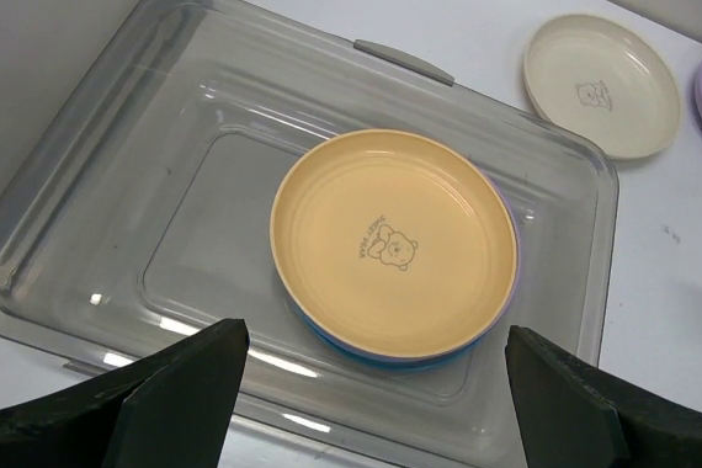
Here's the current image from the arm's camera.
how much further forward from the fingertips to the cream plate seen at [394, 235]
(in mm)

Approximately 201 mm.

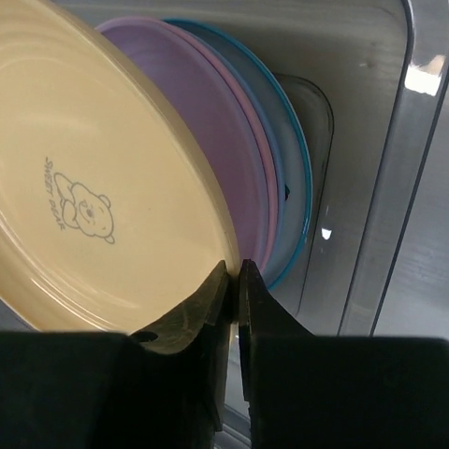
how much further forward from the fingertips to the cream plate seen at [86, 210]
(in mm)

Approximately 37 mm.

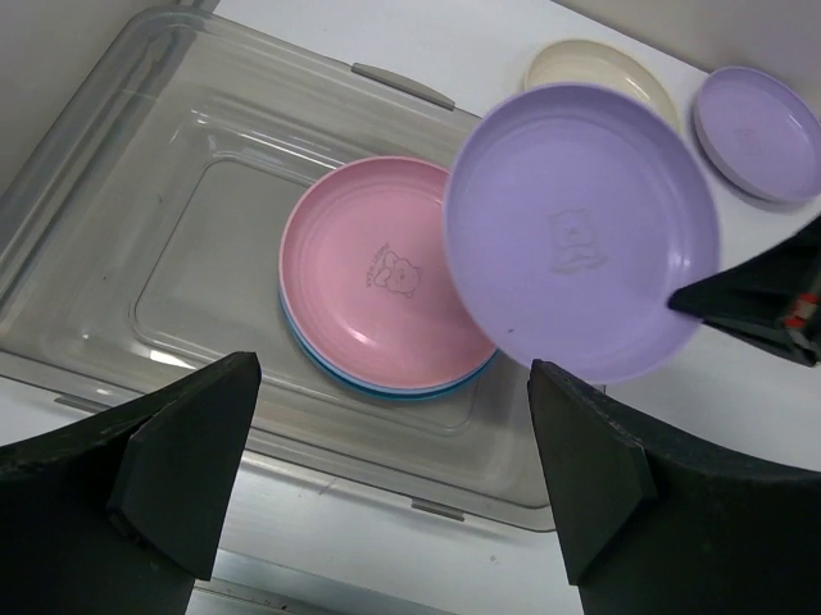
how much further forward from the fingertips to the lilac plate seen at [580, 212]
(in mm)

Approximately 189 mm.

